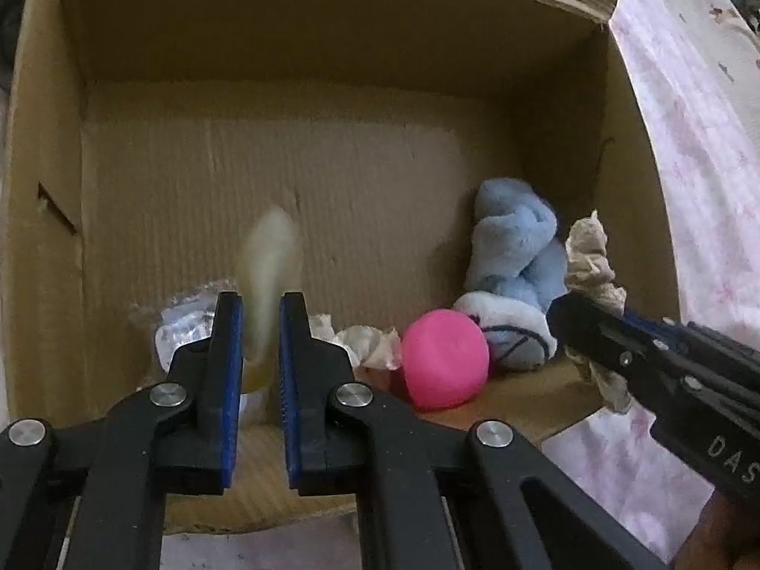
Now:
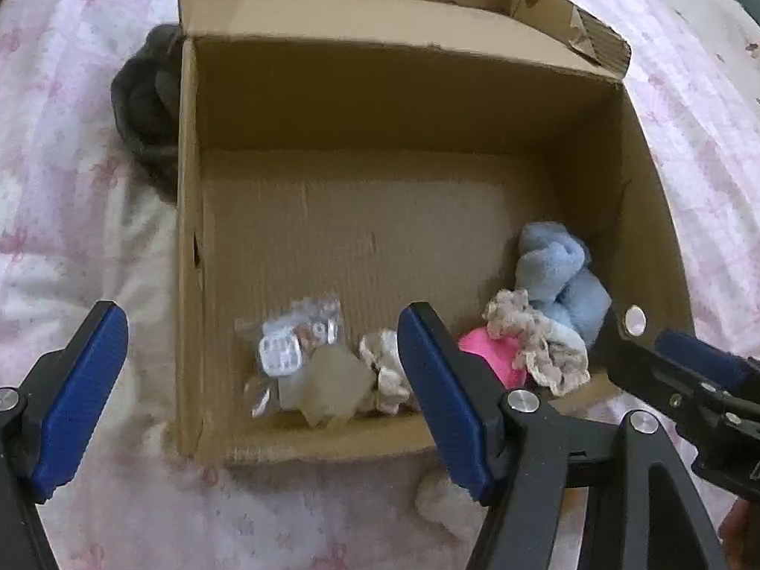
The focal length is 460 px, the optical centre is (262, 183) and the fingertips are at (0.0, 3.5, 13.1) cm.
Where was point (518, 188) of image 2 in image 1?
[478, 139]
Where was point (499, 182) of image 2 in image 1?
[456, 129]
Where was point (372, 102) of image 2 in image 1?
[298, 22]
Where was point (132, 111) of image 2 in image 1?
[5, 39]
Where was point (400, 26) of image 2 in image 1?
out of view
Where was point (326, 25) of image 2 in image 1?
out of view
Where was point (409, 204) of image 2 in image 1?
[347, 152]
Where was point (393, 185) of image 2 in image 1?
[328, 128]
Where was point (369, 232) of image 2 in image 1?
[296, 187]
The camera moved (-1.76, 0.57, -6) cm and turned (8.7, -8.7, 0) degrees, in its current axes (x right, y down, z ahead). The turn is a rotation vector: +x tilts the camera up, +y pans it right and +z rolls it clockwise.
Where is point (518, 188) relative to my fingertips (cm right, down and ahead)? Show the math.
Match in image 1: (478, 139)
Lens distortion: too large to triangulate
Estimated depth ≈ 30.8 cm
Right of the camera ≈ 19.3 cm
Down from the camera ≈ 0.4 cm
From the fingertips = (right, down, depth) - fingertips = (19.3, 0.4, 30.8) - (0.0, 3.5, 13.1) = (19.3, -3.1, 17.7) cm
Between the fingers? no
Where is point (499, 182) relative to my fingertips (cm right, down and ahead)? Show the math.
Match in image 1: (456, 129)
Lens distortion: too large to triangulate
Estimated depth ≈ 30.8 cm
Right of the camera ≈ 17.6 cm
Down from the camera ≈ -0.1 cm
From the fingertips = (right, down, depth) - fingertips = (17.6, -0.1, 30.8) - (0.0, 3.5, 13.1) = (17.6, -3.6, 17.7) cm
Between the fingers? no
